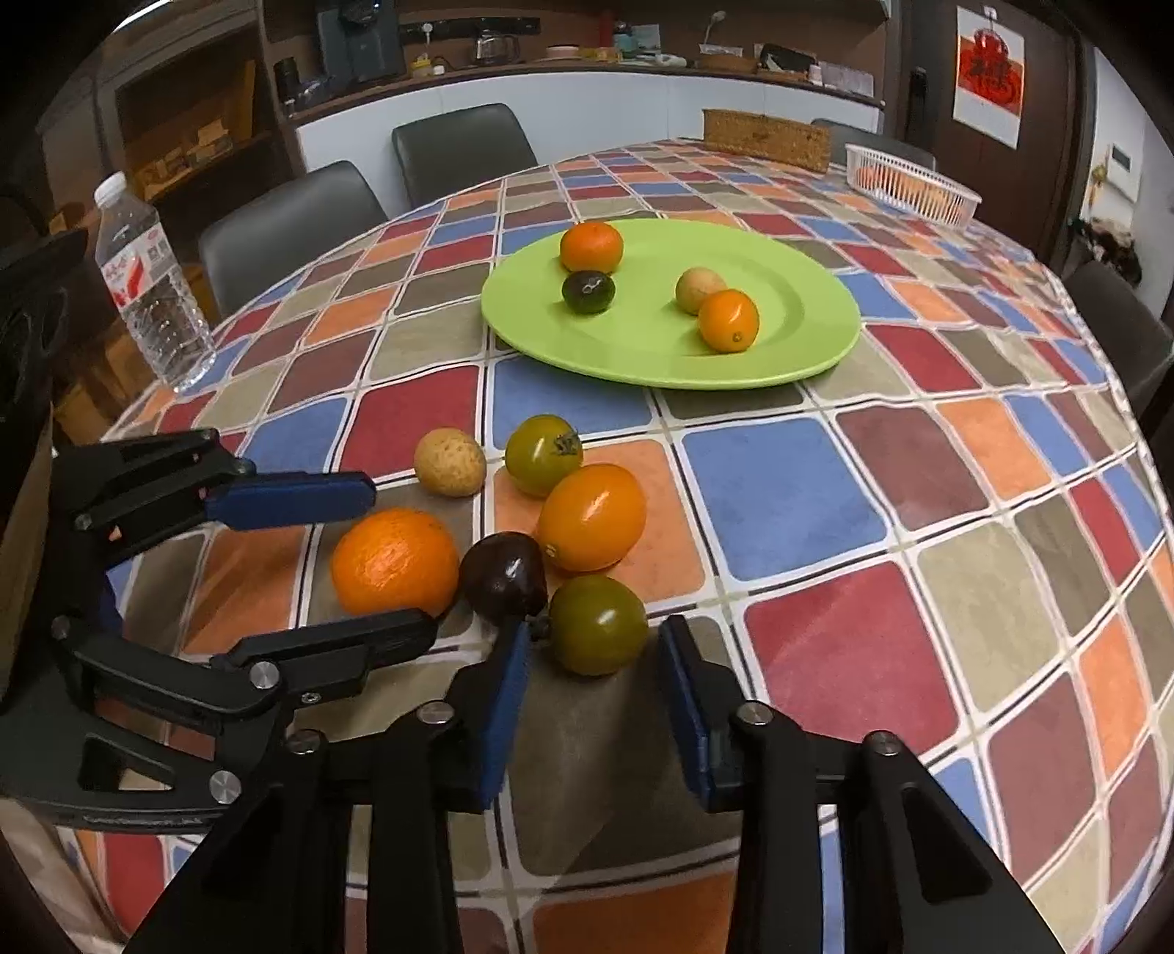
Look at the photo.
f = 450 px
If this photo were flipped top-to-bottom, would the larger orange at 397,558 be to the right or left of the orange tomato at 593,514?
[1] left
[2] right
1
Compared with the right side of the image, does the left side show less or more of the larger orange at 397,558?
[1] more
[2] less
1
